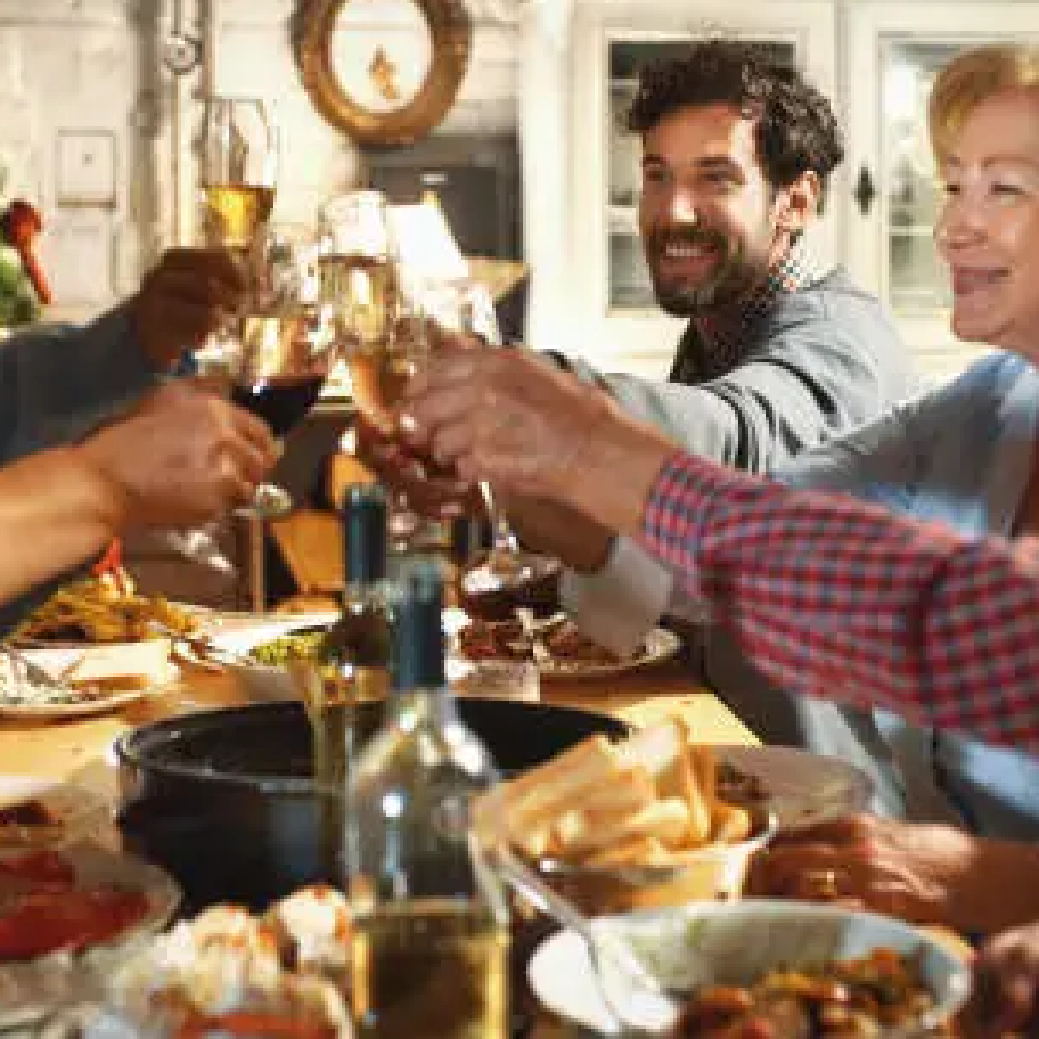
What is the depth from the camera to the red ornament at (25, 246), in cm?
431.2
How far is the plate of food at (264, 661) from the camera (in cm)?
221.7
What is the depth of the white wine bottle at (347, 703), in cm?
135.1
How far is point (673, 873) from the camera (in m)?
1.212
